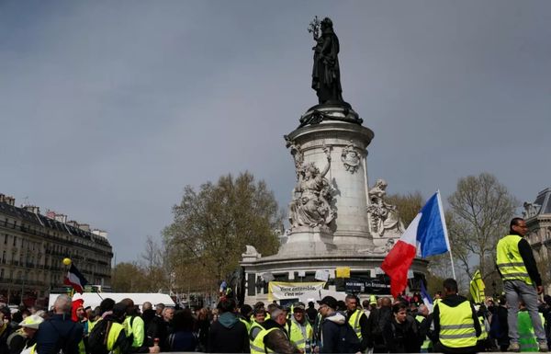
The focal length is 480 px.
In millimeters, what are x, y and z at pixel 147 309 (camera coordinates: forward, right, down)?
(9164, -2463, 2543)

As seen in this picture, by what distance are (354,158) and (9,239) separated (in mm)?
56481

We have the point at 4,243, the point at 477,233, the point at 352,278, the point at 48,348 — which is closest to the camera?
the point at 48,348

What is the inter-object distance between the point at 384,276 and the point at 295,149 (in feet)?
28.9

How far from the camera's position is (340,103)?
2673 centimetres

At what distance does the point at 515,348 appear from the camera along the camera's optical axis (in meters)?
6.34

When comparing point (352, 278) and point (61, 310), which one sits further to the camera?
point (352, 278)

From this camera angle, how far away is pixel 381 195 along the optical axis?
2520 centimetres

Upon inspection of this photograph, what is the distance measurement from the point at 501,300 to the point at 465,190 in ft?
125

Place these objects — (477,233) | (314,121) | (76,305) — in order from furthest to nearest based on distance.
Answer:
(477,233)
(314,121)
(76,305)

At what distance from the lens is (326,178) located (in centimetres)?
2414

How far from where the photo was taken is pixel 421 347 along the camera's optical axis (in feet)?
30.0

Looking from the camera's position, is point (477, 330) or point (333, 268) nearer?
point (477, 330)

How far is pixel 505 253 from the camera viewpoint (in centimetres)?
698

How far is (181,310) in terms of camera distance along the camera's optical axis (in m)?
7.22

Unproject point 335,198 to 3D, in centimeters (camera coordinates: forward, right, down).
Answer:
(2417, 305, 107)

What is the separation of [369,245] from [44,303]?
59.1 ft

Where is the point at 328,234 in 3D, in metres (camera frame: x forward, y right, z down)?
(22.72, 2.52, 2.71)

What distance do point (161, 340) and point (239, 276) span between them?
15.9m

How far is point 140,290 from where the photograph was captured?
7188cm

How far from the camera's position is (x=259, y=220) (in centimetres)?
4862

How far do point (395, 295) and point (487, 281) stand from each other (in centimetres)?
4376

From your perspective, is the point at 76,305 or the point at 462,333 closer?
the point at 462,333
